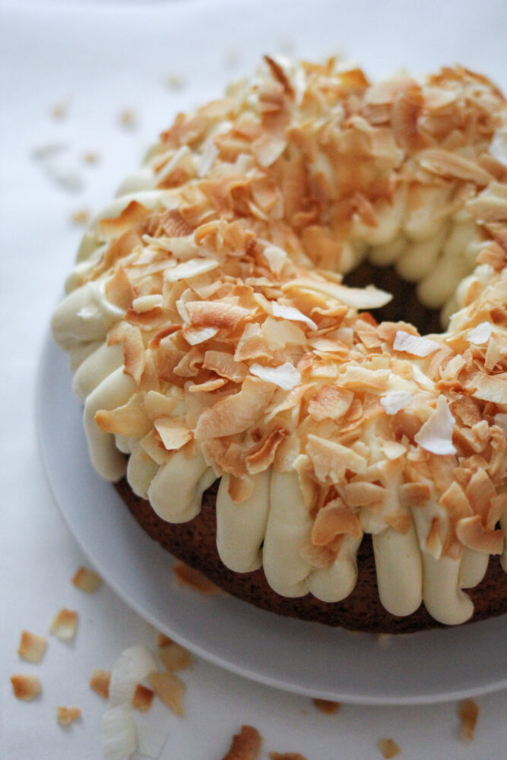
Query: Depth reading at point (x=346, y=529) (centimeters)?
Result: 49.7 centimetres, roughly.
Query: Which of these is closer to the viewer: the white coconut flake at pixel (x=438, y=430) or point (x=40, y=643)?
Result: The white coconut flake at pixel (x=438, y=430) is nearer the lens.
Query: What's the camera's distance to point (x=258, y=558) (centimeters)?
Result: It's 52.6 centimetres away.
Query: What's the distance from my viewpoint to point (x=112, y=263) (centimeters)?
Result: That's 57.7 centimetres.
